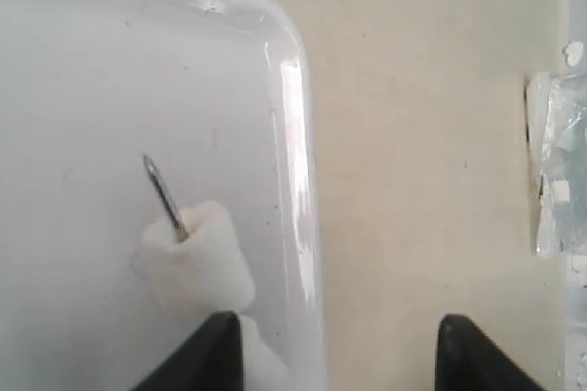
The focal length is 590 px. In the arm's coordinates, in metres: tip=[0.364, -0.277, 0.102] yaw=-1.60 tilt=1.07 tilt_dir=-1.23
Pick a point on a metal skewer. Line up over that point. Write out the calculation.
Metal skewer: pixel (152, 170)
Going straight down, the gripper lands at: (28, 298)
Offset right in the picture ≈ 0.045 m
Offset up in the picture ≈ 0.037 m
Picture right, in the arm's axes = (cos(yaw), sin(yaw)) = (cos(-1.60), sin(-1.60)) = (-0.029, -1.000)
Picture up, in the arm's axes = (-sin(yaw), cos(yaw)) = (1.000, -0.029)
Move = offset right · picture right + offset up · picture up = 0.045 · (-0.029, -1.000) + 0.037 · (1.000, -0.029) = (0.036, -0.046) m
New position = tip + move = (0.364, -0.277) + (0.036, -0.046) = (0.400, -0.323) m
Distance to move = √(0.036² + (-0.046)²) = 0.058 m
Already lined up (within 0.02 m)? 0.058 ≥ 0.02, so no
